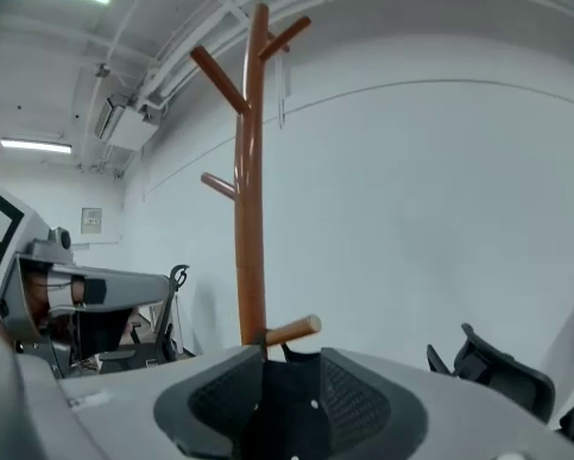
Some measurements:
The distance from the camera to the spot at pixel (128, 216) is 2702 mm.
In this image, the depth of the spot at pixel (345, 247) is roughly 865 mm.
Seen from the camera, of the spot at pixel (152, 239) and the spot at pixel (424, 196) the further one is the spot at pixel (152, 239).
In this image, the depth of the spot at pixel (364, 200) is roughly 842 mm.
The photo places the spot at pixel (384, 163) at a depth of 805 mm.
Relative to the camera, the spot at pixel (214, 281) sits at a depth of 1351 mm.
